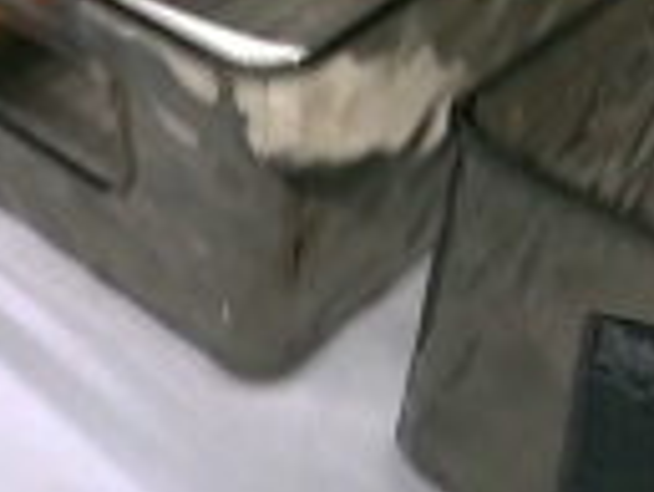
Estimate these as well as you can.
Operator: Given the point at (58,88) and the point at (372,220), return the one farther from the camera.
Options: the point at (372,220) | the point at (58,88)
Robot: the point at (58,88)
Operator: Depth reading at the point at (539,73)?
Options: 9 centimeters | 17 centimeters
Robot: 17 centimeters
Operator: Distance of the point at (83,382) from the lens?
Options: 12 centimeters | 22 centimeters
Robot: 22 centimeters
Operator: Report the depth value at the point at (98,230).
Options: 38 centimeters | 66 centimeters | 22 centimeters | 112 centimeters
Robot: 22 centimeters
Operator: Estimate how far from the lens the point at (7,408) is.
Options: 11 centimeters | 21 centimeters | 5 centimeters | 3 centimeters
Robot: 21 centimeters
